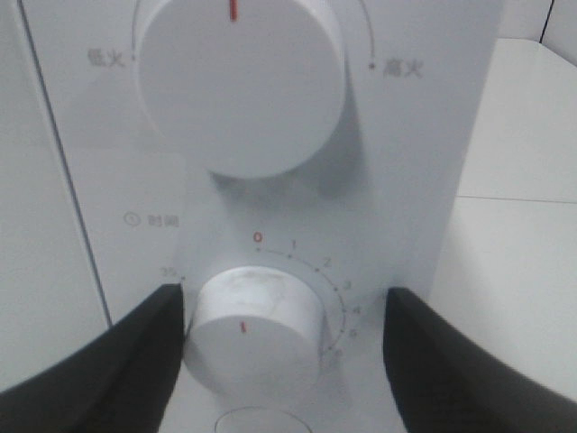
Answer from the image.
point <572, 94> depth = 498 millimeters.
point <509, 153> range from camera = 426 millimeters.
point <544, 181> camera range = 400 millimeters.
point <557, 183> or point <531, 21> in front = Point <557, 183>.
